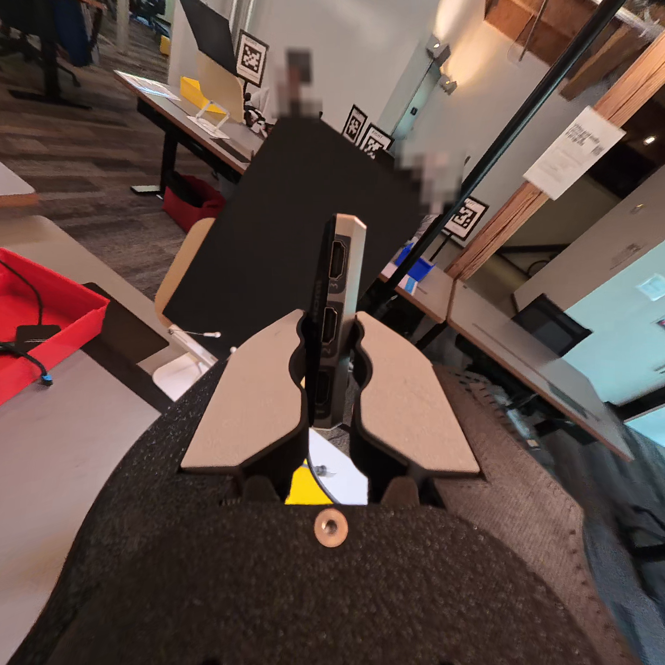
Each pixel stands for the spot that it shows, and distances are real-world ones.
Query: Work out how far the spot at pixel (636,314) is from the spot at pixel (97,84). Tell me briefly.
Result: Approximately 7.06 metres.
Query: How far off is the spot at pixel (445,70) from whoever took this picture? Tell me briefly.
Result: 4.73 metres from the camera.
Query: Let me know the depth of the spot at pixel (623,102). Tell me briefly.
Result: About 1.63 metres from the camera.
